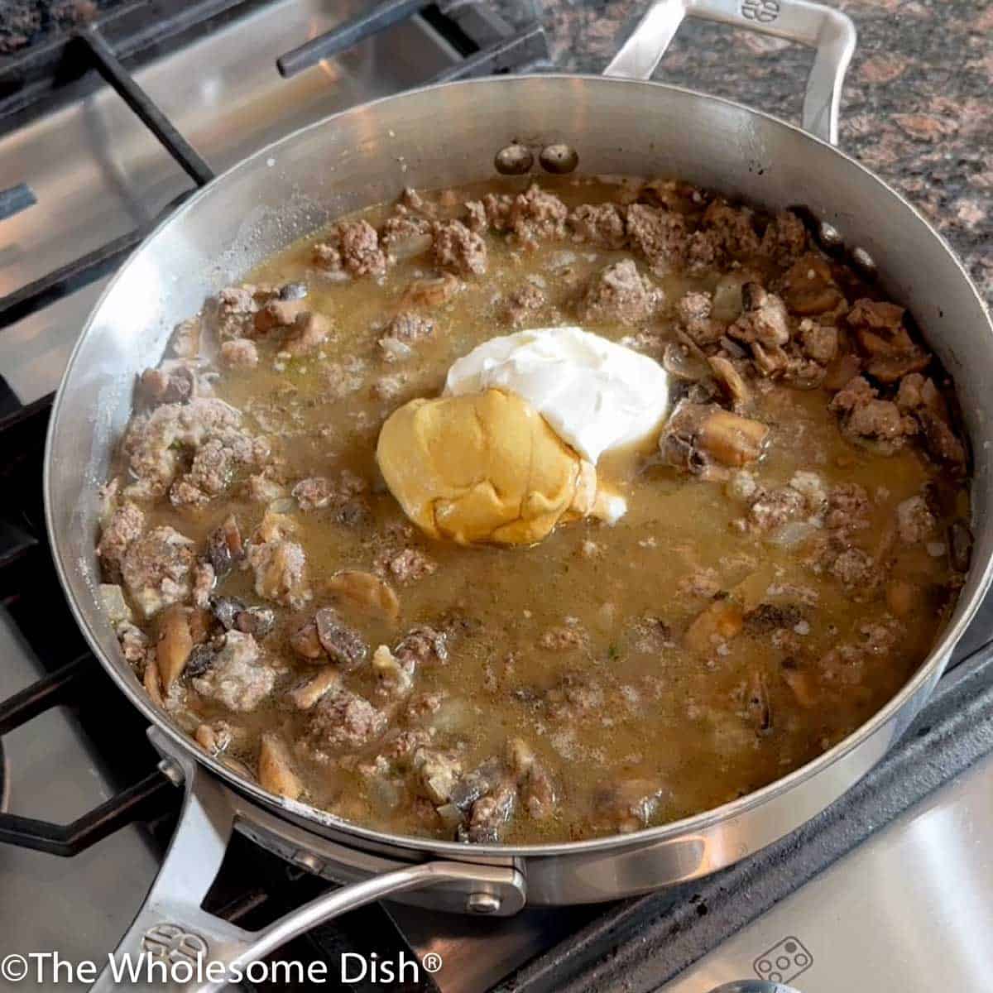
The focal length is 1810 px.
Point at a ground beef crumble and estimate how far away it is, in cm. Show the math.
Pixel: (621, 296)
Edge pixels: (585, 298), (661, 293)
Apparent size = √((661 - 585)² + (298 - 293)²) = 76 px
Actual size ≈ 2.7 cm
Distance from the camera = focal length × actual size / apparent size = 1810 × 2.7 / 76 = 64.3 cm
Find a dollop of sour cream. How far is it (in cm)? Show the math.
Pixel: (572, 386)
Edge pixels: (457, 359), (667, 411)
Apparent size = √((667 - 457)² + (411 - 359)²) = 216 px
Actual size ≈ 7.1 cm
Distance from the camera = focal length × actual size / apparent size = 1810 × 7.1 / 216 = 59.5 cm
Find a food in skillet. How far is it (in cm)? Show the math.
Pixel: (557, 560)
Edge pixels: (104, 560), (962, 465)
Apparent size = √((962 - 104)² + (560 - 465)²) = 863 px
Actual size ≈ 27.7 cm
Distance from the camera = focal length × actual size / apparent size = 1810 × 27.7 / 863 = 58.1 cm
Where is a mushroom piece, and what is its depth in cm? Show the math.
Pixel: (711, 438)
Edge pixels: (659, 438), (765, 438)
Apparent size = 765 - 659 = 106 px
Actual size ≈ 3.5 cm
Distance from the camera = focal length × actual size / apparent size = 1810 × 3.5 / 106 = 59.8 cm
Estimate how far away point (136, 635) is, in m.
0.568
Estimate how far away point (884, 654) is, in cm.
55.6
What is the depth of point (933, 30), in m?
0.710
